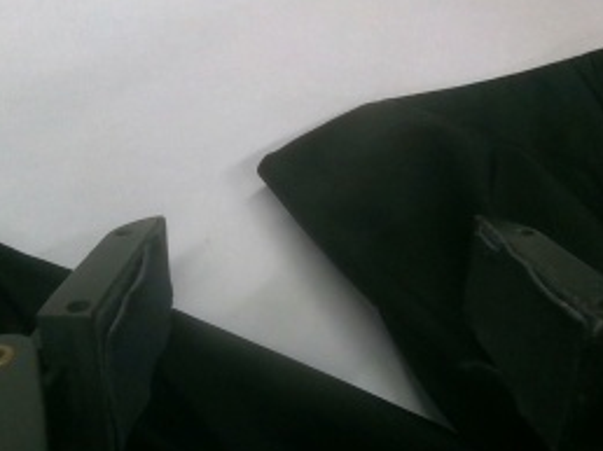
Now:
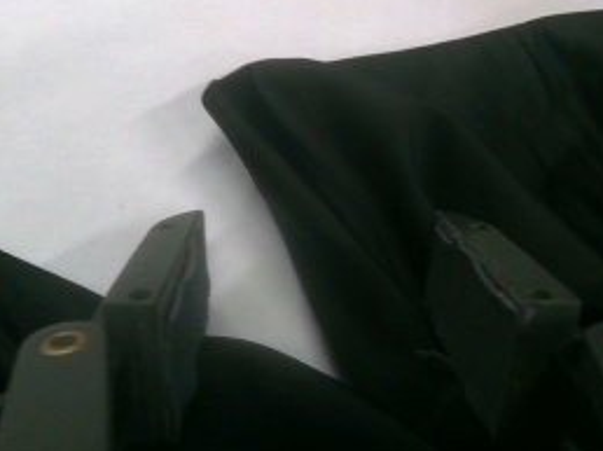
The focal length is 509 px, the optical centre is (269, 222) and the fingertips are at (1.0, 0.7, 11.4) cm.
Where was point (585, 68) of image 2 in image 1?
out of view
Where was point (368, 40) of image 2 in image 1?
[429, 76]
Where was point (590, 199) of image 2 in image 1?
out of view
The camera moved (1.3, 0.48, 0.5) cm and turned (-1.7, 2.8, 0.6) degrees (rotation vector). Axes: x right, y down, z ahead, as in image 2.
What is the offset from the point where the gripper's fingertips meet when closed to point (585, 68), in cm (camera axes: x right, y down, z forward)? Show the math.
Same point in image 1: out of view, so can't triangulate
Depth ≈ 18.3 cm
Right of the camera ≈ 11.5 cm
Down from the camera ≈ -5.6 cm
From the fingertips = (right, down, depth) - fingertips = (11.5, -5.6, 18.3) - (1.0, 0.7, 11.4) = (10.5, -6.3, 6.9) cm
If I closed now, would that point be between the fingertips? no
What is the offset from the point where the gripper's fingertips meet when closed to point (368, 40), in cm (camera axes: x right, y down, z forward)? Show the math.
Same point in image 1: (429, 76)
Lens distortion: small
With the camera's turn undone = (429, 76) rotated by (1.7, -2.8, -0.6) degrees = (402, 60)
Parallax in x = 402 - 368 = 34 px
Pixels from centre = 402 - 269 = 133 px
Depth = (focal length · move right - pixels from centre · move ahead) / parallax = (509 · 1.3 - 133 · 0.5) / 34 = (661.7 - 66.5) / 34 = 595.2 / 34 = 17.5 cm
Right of the camera = (x - centre x) · depth / focal length = (368 - 269) · 17.5 / 509 = 3.4 cm
Down from the camera = (y - centre y) · depth / focal length = (40 - 222) · 17.5 / 509 = -6.3 cm
From the fingertips = (right, down, depth) - fingertips = (3.4, -6.3, 17.5) - (1.0, 0.7, 11.4) = (2.4, -7.0, 6.1) cm
If I closed now, would that point be between the fingertips? no
